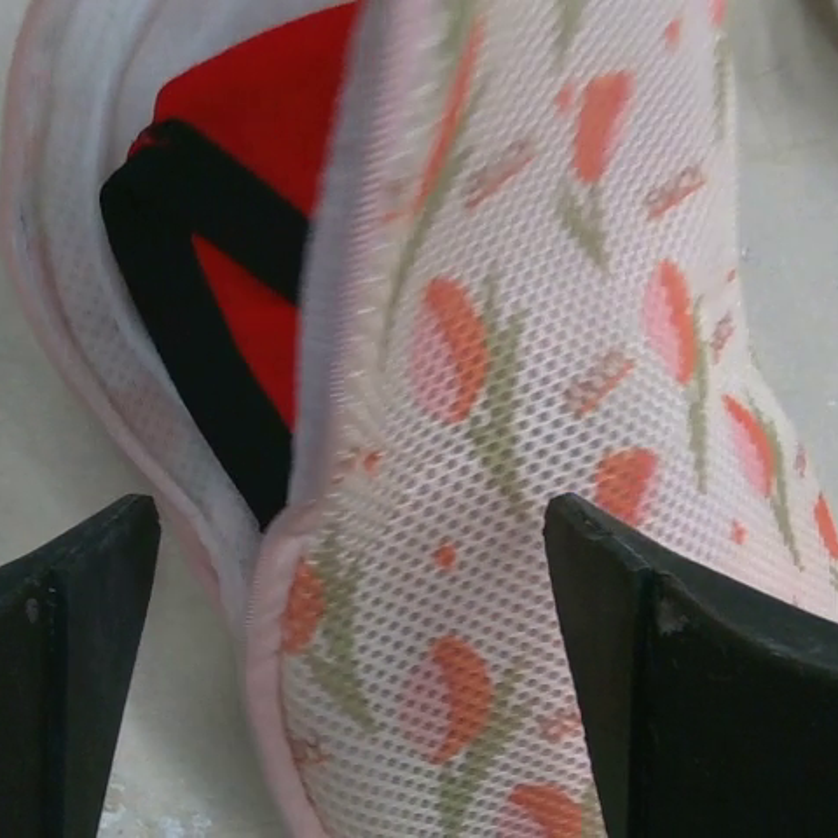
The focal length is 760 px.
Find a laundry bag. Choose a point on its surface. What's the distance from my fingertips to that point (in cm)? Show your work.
Where the fingertips would meet: pixel (350, 509), depth ≈ 15.0 cm
Laundry bag: pixel (480, 280), depth ≈ 16.4 cm
Forward = object depth - fingertip depth = 16.4 - 15.0 = 1.4 cm
Right of the fingertips ≈ 2.8 cm
Down from the fingertips ≈ -4.8 cm
Distance = sqrt(forward^2 + right^2 + down^2) = sqrt(1.4^2 + 2.8^2 + (-4.8)^2) = 5.7 cm
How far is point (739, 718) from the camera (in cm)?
7.6
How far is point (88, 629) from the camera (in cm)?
11.1
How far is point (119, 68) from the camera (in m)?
0.204
